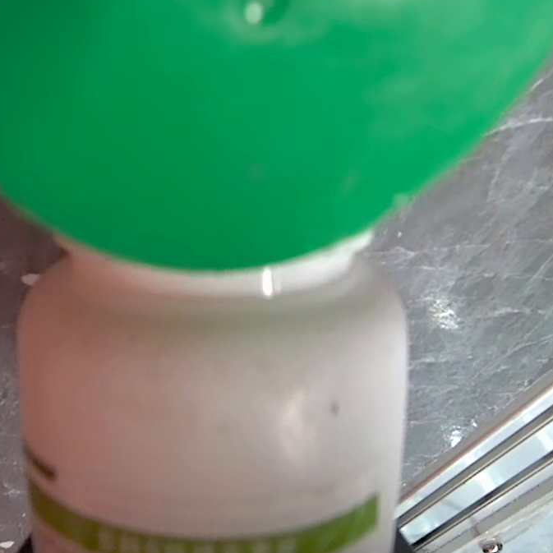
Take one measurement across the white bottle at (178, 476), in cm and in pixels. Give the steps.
Actual size ≈ 4.1 cm
Edge pixels: (30, 476), (399, 476)
Apparent size = 399 − 30 = 369 px
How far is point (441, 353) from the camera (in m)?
0.177
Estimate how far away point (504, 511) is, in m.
0.267
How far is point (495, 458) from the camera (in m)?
0.232
